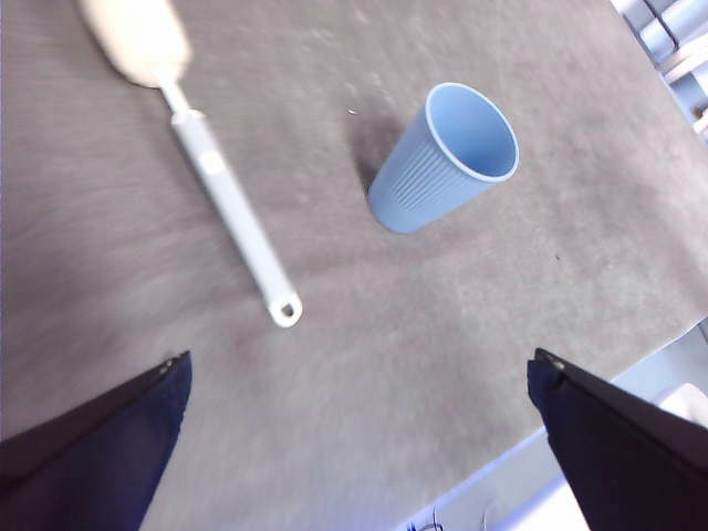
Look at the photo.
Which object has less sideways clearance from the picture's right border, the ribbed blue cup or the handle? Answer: the ribbed blue cup
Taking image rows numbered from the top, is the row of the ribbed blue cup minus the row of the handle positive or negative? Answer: negative
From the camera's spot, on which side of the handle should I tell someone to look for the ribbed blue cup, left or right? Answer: right
